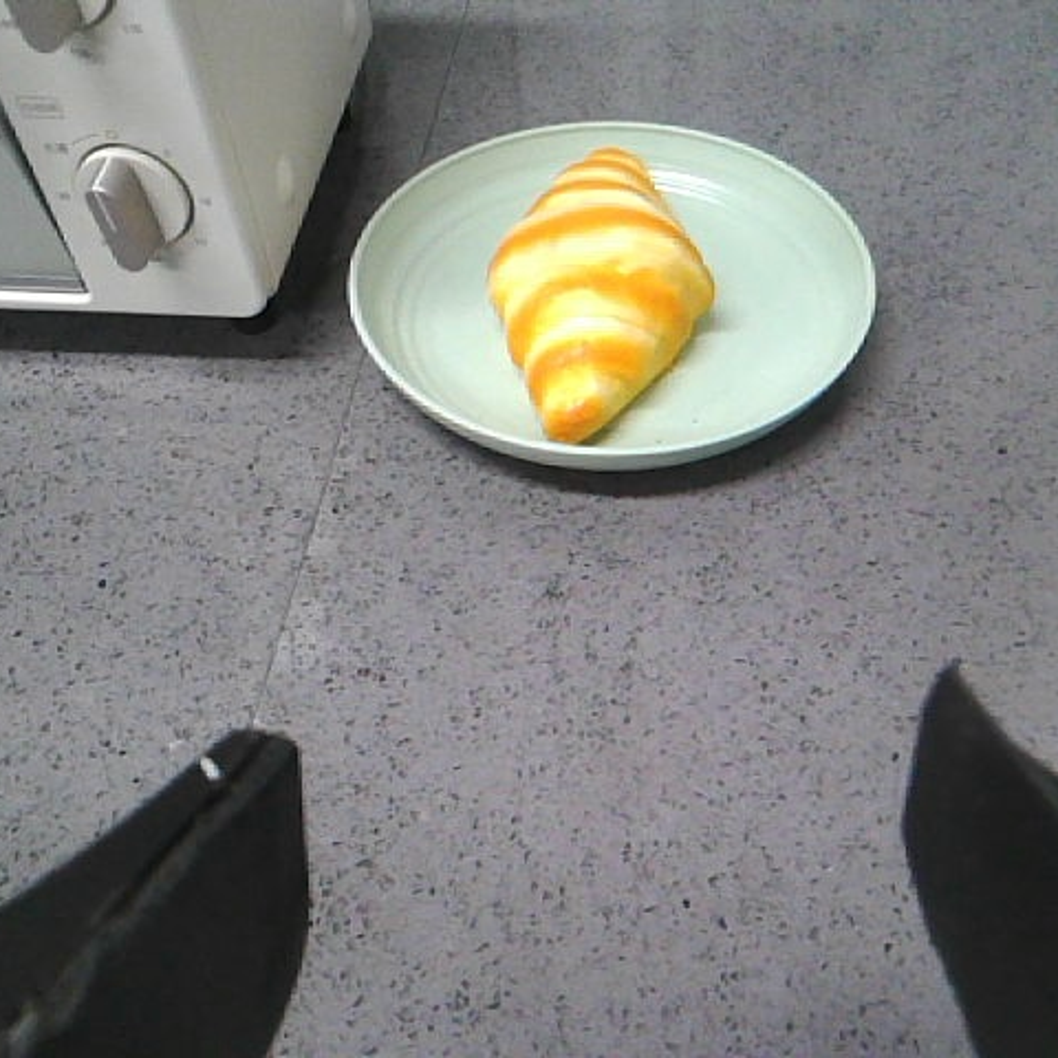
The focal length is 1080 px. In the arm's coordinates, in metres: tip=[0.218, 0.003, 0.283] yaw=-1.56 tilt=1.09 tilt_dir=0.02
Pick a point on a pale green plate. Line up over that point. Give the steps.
Pale green plate: pixel (783, 331)
Where the gripper would land: below the picture
Offset right in the picture ≈ 0.070 m
Offset up in the picture ≈ 0.273 m
Picture right, in the arm's axes = (cos(yaw), sin(yaw)) = (cos(-1.56), sin(-1.56)) = (0.011, -1.000)
Picture up, in the arm's axes = (-sin(yaw), cos(yaw)) = (1.000, 0.011)
Move = offset right × picture right + offset up × picture up = 0.070 × (0.011, -1.000) + 0.273 × (1.000, 0.011) = (0.274, -0.067) m
Target = tip + move = (0.218, 0.003) + (0.274, -0.067) = (0.492, -0.064) m
Length of the move = √(0.274² + (-0.067)²) = 0.282 m
Lined up already (within 0.02 m)? 0.282 ≥ 0.02, so no
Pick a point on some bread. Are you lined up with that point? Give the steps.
Bread: pixel (600, 287)
Where the gripper would land: below the picture
Offset right in the picture ≈ 0.001 m
Offset up in the picture ≈ 0.253 m
Picture right, in the arm's axes = (cos(yaw), sin(yaw)) = (cos(-1.56), sin(-1.56)) = (0.011, -1.000)
Picture up, in the arm's axes = (-sin(yaw), cos(yaw)) = (1.000, 0.011)
Move = offset right × picture right + offset up × picture up = 0.001 × (0.011, -1.000) + 0.253 × (1.000, 0.011) = (0.253, 0.002) m
Target = tip + move = (0.218, 0.003) + (0.253, 0.002) = (0.471, 0.005) m
Length of the move = √(0.253² + 0.002²) = 0.253 m
Lined up (within 0.02 m)? 0.253 ≥ 0.02, so no
